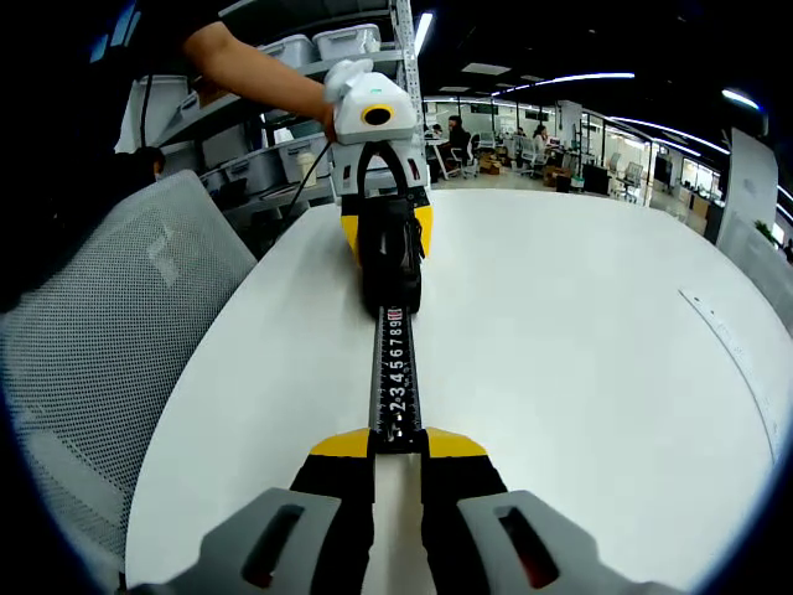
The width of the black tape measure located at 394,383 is 25 millimeters.
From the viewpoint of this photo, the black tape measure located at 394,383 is 144 millimeters away.
